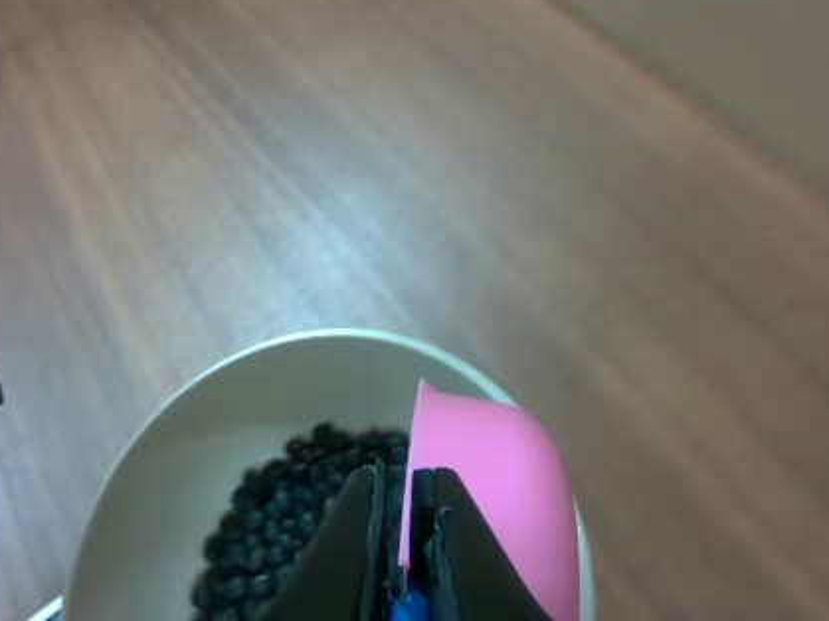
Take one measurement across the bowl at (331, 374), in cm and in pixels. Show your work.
Physical size ≈ 14.2 cm
Opposite edges: (67, 580), (426, 344)
Apparent size = √((426 − 67)² + (580 − 344)²) = 430 px
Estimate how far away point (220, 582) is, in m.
0.252
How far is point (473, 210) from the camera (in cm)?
38.9
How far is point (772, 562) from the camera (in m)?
0.276
